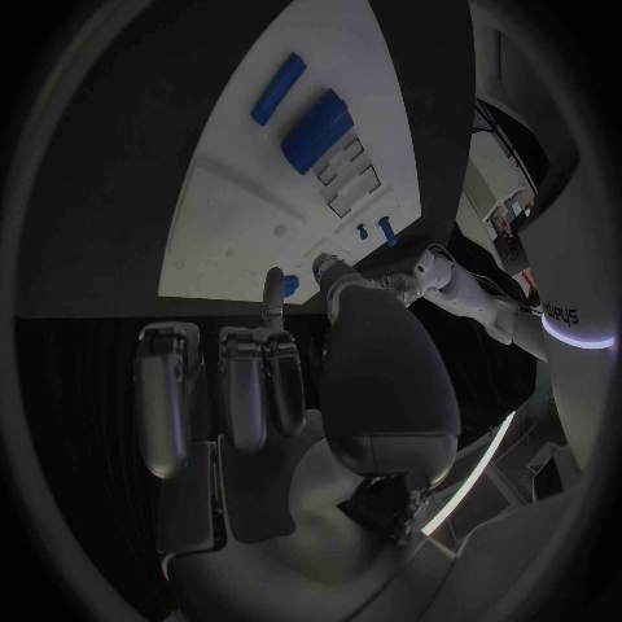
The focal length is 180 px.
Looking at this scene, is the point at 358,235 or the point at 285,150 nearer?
the point at 285,150

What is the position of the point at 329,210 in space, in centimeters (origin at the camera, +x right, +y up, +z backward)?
(3.4, 11.7, -23.9)

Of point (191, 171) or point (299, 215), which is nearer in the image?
point (191, 171)

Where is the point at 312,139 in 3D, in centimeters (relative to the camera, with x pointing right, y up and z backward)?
(0.5, 10.9, -11.4)

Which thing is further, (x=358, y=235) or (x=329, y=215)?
(x=358, y=235)

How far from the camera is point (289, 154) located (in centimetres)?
12.3

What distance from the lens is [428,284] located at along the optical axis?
450 mm

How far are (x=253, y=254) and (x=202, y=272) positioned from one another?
8.8cm

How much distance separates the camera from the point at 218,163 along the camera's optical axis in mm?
126

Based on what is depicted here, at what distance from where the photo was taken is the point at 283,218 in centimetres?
20.5

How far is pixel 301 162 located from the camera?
0.128 meters

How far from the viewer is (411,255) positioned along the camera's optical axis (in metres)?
0.530

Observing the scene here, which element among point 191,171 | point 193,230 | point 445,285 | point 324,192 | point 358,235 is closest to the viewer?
point 191,171

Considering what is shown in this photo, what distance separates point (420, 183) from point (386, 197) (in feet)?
0.257

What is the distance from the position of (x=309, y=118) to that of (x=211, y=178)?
92mm

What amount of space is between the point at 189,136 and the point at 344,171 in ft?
0.516

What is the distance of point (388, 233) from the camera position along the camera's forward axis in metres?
0.279

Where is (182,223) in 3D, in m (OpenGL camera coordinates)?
(-0.128, 0.072, -0.144)

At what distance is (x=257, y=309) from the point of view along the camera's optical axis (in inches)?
17.13

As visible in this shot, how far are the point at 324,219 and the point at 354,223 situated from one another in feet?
0.184

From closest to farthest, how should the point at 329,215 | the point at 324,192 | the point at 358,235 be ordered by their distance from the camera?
the point at 324,192
the point at 329,215
the point at 358,235

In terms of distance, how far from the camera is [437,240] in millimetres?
494

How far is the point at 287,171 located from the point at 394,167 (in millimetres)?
154
